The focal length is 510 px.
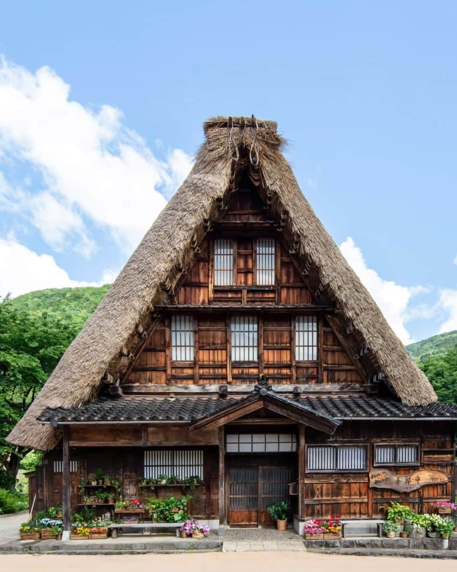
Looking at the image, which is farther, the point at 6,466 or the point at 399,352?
the point at 6,466

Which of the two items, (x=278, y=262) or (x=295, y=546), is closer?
(x=295, y=546)

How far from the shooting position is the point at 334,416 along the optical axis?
12.8 metres

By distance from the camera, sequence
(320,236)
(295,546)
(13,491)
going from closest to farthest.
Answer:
(295,546)
(320,236)
(13,491)

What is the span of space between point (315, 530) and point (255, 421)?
2927mm

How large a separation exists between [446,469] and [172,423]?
7451 mm

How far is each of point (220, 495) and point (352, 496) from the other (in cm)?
352

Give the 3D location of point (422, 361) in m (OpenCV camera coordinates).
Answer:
(20.94, 8.06, 54.26)

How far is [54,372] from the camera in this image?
1472 cm

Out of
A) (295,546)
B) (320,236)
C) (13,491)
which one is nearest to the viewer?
(295,546)

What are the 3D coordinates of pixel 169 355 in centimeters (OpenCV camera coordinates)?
(-167, 197, 1455)

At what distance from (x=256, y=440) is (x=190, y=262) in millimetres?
5336

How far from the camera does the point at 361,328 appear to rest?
13724 mm

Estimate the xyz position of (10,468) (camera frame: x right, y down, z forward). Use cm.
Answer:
(-1051, 882, 2505)

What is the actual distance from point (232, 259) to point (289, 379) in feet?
12.7

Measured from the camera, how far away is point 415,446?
13587 millimetres

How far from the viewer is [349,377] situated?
48.1 ft

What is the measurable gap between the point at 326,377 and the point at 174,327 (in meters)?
4.63

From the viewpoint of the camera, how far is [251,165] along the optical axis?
1491cm

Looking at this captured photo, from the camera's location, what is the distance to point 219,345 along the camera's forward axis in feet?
48.3

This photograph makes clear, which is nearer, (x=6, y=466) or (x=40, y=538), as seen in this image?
(x=40, y=538)

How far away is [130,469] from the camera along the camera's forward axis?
44.7 feet

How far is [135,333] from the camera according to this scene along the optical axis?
13951 millimetres
